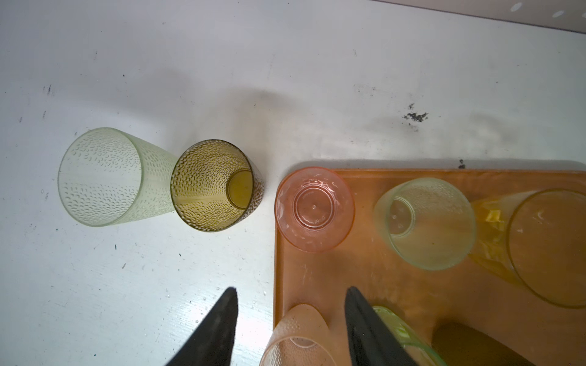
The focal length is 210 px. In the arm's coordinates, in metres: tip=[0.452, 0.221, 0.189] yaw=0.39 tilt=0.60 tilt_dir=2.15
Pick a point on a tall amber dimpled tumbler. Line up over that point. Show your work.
Tall amber dimpled tumbler: pixel (216, 181)
Spot straight below the gripper: (307, 238)
Error right in the picture ≈ -0.109 m
Error up in the picture ≈ 0.069 m
Picture right, in the arm's axes = (cos(yaw), sin(yaw)) = (cos(0.39), sin(0.39)) = (0.925, 0.380)
Picture up, in the arm's axes = (-sin(yaw), cos(yaw)) = (-0.380, 0.925)
Move = error right * picture right + error up * picture up = -0.109 * (0.925, 0.380) + 0.069 * (-0.380, 0.925) = (-0.127, 0.022) m
Goal = tip + move = (0.452, 0.221) + (-0.127, 0.022) = (0.325, 0.243) m
Length of the move = sqrt((-0.127)^2 + 0.022^2) = 0.129 m
Lined up already (within 0.02 m)? 0.129 >= 0.02, so no
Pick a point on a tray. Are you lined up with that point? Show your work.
Tray: pixel (464, 295)
Spot straight below the gripper: (307, 238)
Error right in the picture ≈ 0.184 m
Error up in the picture ≈ -0.060 m
Picture right, in the arm's axes = (cos(yaw), sin(yaw)) = (cos(0.39), sin(0.39)) = (0.925, 0.380)
Picture up, in the arm's axes = (-sin(yaw), cos(yaw)) = (-0.380, 0.925)
Move = error right * picture right + error up * picture up = 0.184 * (0.925, 0.380) + (-0.060) * (-0.380, 0.925) = (0.193, 0.014) m
Goal = tip + move = (0.452, 0.221) + (0.193, 0.014) = (0.645, 0.235) m
Length of the move = sqrt(0.193^2 + 0.014^2) = 0.194 m
Lined up (within 0.02 m)? 0.194 >= 0.02, so no
